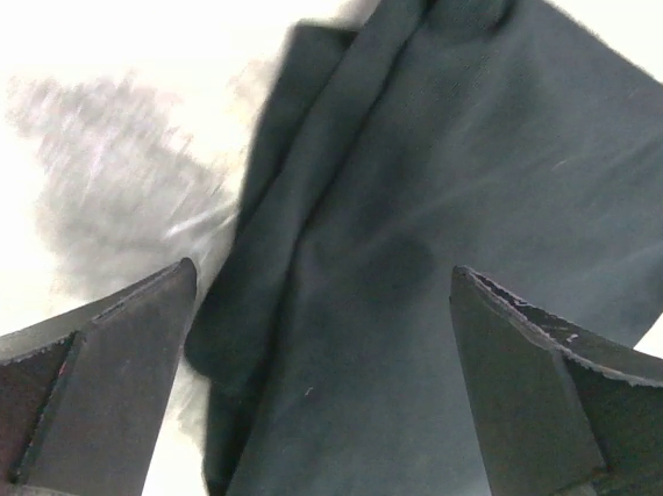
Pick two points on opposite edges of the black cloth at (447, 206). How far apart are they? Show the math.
Real size ≈ 22.8 cm
Opposite edges: (204, 472), (598, 41)
Apparent size = √((598 - 204)² + (472 - 41)²) = 584 px
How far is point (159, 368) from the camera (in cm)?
12.0
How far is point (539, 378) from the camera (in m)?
0.081
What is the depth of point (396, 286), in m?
0.175
